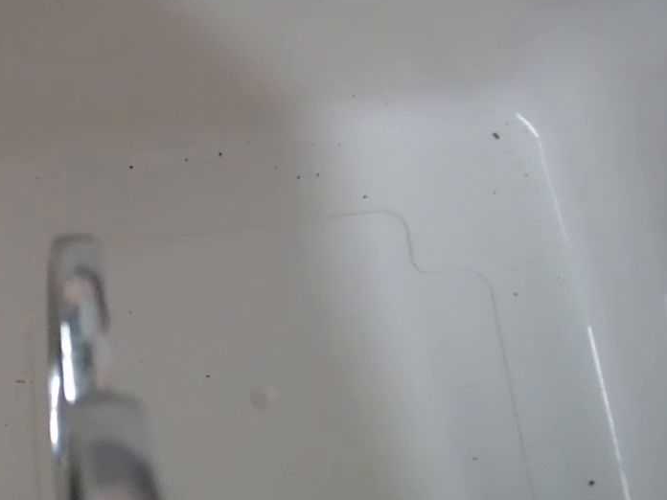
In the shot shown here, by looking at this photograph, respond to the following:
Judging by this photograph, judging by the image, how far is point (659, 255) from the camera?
0.202 meters

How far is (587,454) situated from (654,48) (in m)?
0.095

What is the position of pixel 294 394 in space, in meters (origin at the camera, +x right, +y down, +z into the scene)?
(-0.011, 0.039, 0.193)

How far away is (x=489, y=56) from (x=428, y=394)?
0.294 feet

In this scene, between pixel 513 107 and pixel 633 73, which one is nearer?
pixel 633 73

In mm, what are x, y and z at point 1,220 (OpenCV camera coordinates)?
(-104, -12, 191)

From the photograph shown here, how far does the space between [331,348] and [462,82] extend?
82 millimetres

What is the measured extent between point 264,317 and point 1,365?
82mm

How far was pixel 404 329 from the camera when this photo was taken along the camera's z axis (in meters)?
0.206

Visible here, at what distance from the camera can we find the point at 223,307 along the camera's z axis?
19.7cm

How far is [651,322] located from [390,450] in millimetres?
69

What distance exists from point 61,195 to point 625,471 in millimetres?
175

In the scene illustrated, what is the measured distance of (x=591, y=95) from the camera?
0.715 ft

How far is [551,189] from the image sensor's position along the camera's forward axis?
0.747 feet

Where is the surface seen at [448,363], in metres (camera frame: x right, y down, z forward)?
(0.030, 0.031, 0.206)

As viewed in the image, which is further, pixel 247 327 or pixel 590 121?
pixel 590 121

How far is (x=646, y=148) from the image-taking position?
206mm

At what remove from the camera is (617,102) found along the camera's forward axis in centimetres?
21.2

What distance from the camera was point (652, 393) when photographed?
20.2 centimetres

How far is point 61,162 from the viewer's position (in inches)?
7.98
